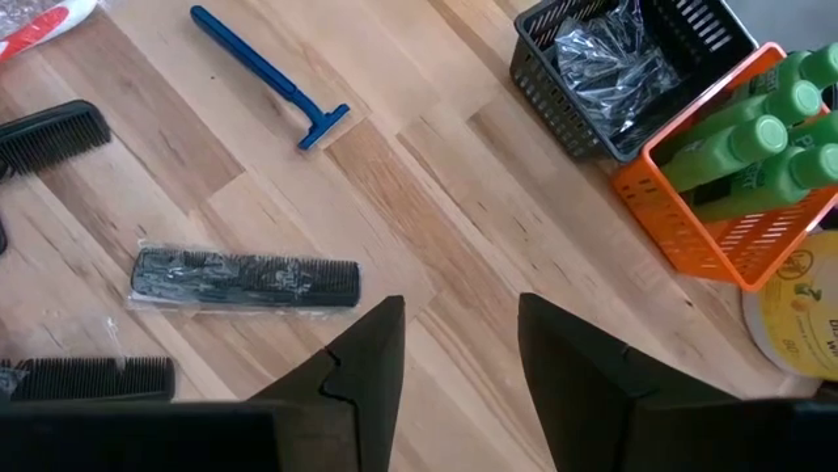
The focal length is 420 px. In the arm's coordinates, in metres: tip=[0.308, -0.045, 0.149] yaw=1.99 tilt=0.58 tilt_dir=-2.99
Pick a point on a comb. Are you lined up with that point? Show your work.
Comb: pixel (178, 275)
Spot straight below the gripper: (398, 316)
Gap right in the image ≈ -0.127 m
Gap up in the image ≈ 0.022 m
Image right, in the arm's axes = (cos(yaw), sin(yaw)) = (cos(1.99), sin(1.99)) = (-0.407, 0.913)
Image up, in the arm's axes = (-sin(yaw), cos(yaw)) = (-0.913, -0.407)
Move = gap right × image right + gap up × image up = -0.127 × (-0.407, 0.913) + 0.022 × (-0.913, -0.407) = (0.032, -0.125) m
Goal = tip + move = (0.308, -0.045) + (0.032, -0.125) = (0.340, -0.170) m
Length of the move = √(0.032² + (-0.125)²) = 0.129 m
Lined up (within 0.02 m)? 0.129 ≥ 0.02, so no
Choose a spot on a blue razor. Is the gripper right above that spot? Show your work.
Blue razor: pixel (324, 119)
Spot straight below the gripper: (398, 316)
Gap right in the image ≈ -0.051 m
Gap up in the image ≈ 0.122 m
Image right, in the arm's axes = (cos(yaw), sin(yaw)) = (cos(1.99), sin(1.99)) = (-0.407, 0.913)
Image up, in the arm's axes = (-sin(yaw), cos(yaw)) = (-0.913, -0.407)
Move = gap right × image right + gap up × image up = -0.051 × (-0.407, 0.913) + 0.122 × (-0.913, -0.407) = (-0.091, -0.096) m
Goal = tip + move = (0.308, -0.045) + (-0.091, -0.096) = (0.217, -0.141) m
Length of the move = √((-0.091)² + (-0.096)²) = 0.132 m
Lined up (within 0.02 m)? 0.132 ≥ 0.02, so no
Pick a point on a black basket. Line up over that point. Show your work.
Black basket: pixel (705, 41)
Spot straight below the gripper: (398, 316)
Gap right in the image ≈ 0.223 m
Gap up in the image ≈ 0.202 m
Image right, in the arm's axes = (cos(yaw), sin(yaw)) = (cos(1.99), sin(1.99)) = (-0.407, 0.913)
Image up, in the arm's axes = (-sin(yaw), cos(yaw)) = (-0.913, -0.407)
Move = gap right × image right + gap up × image up = 0.223 × (-0.407, 0.913) + 0.202 × (-0.913, -0.407) = (-0.275, 0.121) m
Goal = tip + move = (0.308, -0.045) + (-0.275, 0.121) = (0.033, 0.076) m
Length of the move = √((-0.275)² + 0.121²) = 0.300 m
Lined up to begin with (within 0.02 m)? 0.300 ≥ 0.02, so no
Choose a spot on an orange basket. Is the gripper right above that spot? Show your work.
Orange basket: pixel (743, 261)
Spot straight below the gripper: (398, 316)
Gap right in the image ≈ 0.228 m
Gap up in the image ≈ 0.036 m
Image right, in the arm's axes = (cos(yaw), sin(yaw)) = (cos(1.99), sin(1.99)) = (-0.407, 0.913)
Image up, in the arm's axes = (-sin(yaw), cos(yaw)) = (-0.913, -0.407)
Move = gap right × image right + gap up × image up = 0.228 × (-0.407, 0.913) + 0.036 × (-0.913, -0.407) = (-0.126, 0.194) m
Goal = tip + move = (0.308, -0.045) + (-0.126, 0.194) = (0.182, 0.149) m
Length of the move = √((-0.126)² + 0.194²) = 0.231 m
Lined up (within 0.02 m)? 0.231 ≥ 0.02, so no
